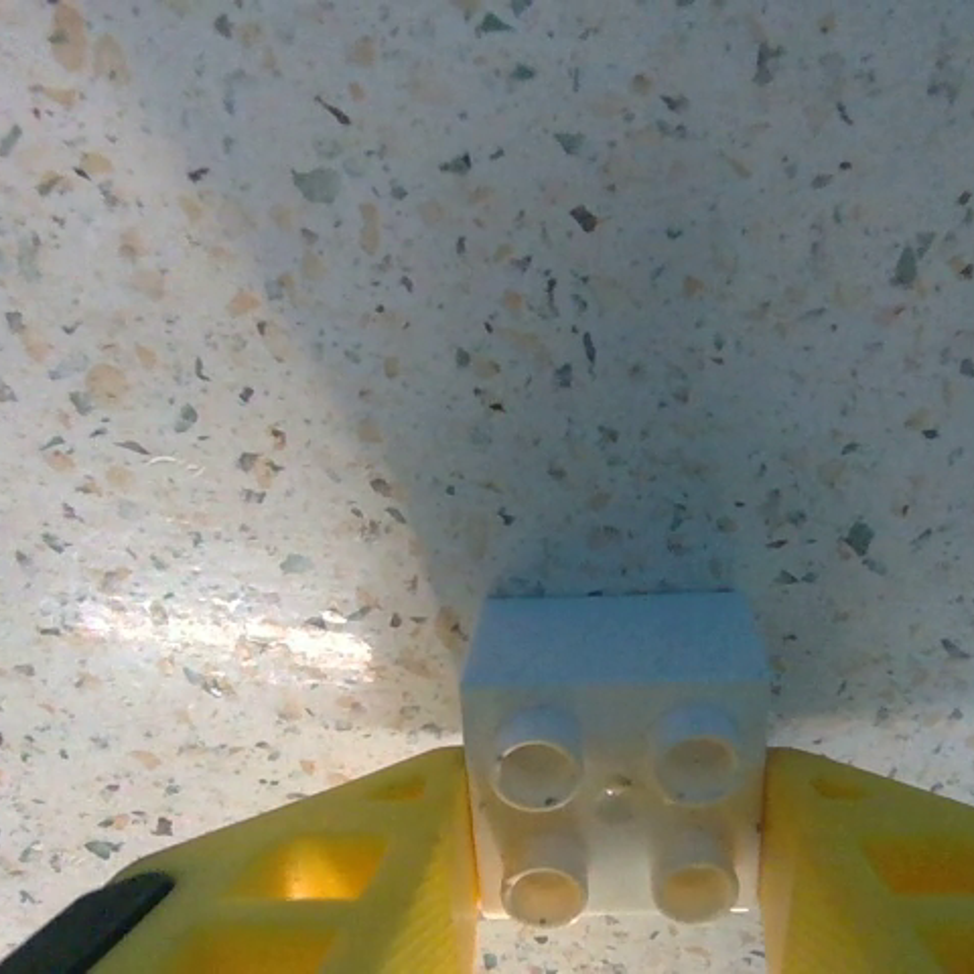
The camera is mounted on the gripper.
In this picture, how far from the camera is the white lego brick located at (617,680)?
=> Maybe 8.1 centimetres.
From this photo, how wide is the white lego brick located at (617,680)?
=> Roughly 3.1 centimetres.
